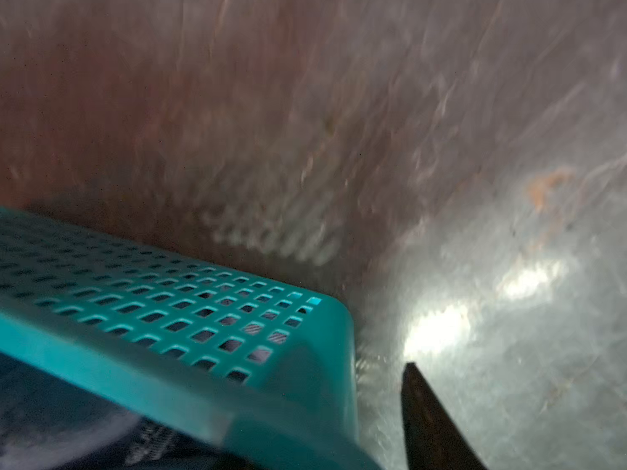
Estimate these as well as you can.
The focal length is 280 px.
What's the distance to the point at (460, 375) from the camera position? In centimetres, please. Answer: 15.1 cm.
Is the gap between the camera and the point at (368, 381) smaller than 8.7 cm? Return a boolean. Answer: False
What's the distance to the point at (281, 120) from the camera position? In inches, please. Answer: 5.8 in.
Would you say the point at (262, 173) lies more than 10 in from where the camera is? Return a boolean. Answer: False
